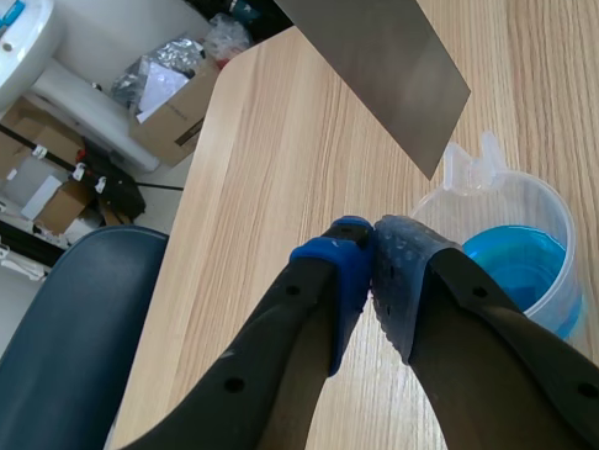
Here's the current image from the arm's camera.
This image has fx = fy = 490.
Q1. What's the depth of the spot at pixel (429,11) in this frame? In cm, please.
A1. About 49.9 centimetres from the camera.

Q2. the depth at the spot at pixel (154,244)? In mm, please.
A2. Around 577 millimetres.

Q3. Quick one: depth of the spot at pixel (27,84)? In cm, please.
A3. Its depth is about 197.7 centimetres.

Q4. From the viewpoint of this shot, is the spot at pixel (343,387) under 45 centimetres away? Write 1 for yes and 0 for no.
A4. 1

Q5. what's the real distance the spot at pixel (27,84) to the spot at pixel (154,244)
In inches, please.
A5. I get 69.3 inches.

